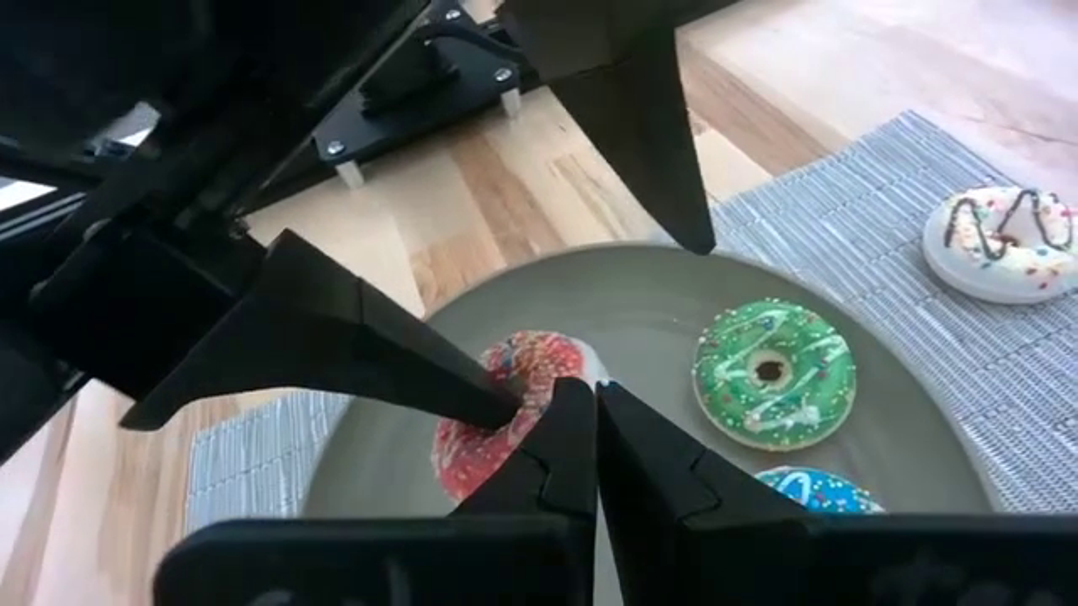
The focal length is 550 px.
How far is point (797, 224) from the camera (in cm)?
23.5
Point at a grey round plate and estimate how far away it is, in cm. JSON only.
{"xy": [627, 295], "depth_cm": 21.4}
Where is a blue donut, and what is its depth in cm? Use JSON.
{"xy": [826, 494], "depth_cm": 14.9}
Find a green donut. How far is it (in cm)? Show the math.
Pixel: (772, 367)
Endpoints: (693, 375), (854, 375)
Size in pixels = 854 - 693 = 161 px
Real size ≈ 4.8 cm
Depth = focal length · real size / size in pixels = 550 · 4.8 / 161 = 16.4 cm
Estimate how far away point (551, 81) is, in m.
0.126
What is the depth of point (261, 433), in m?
0.229
